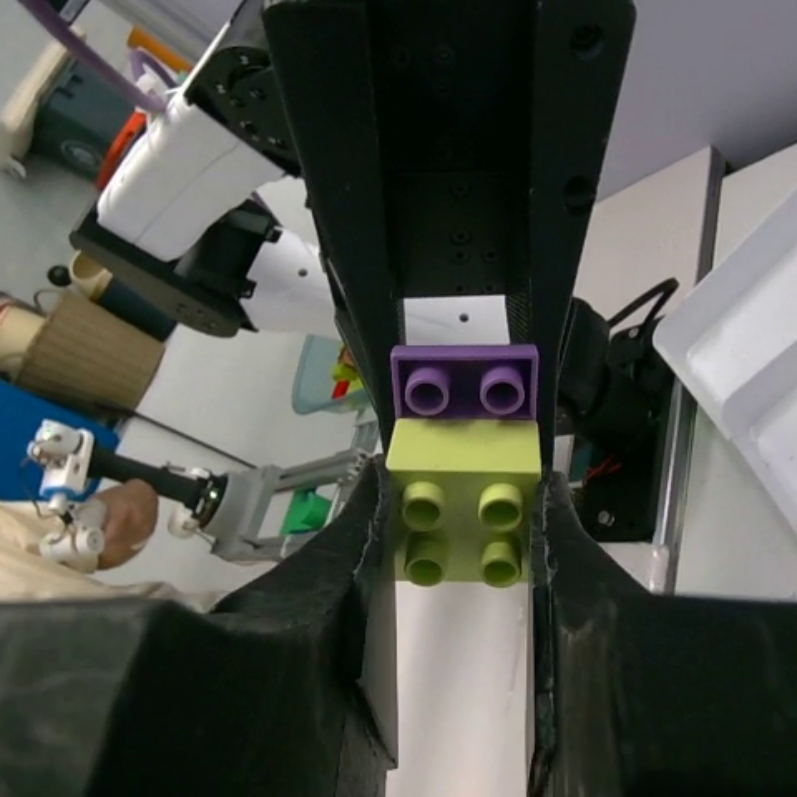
<question>If the left and right halves of the photo were swapped, would the part of the tray @ <792, 347> end up in the right half?</question>
<answer>no</answer>
<question>To tow the tray @ <792, 347> further from the centre of the photo, which side of it should the rope be tied to, right or left?</question>
<answer>right</answer>
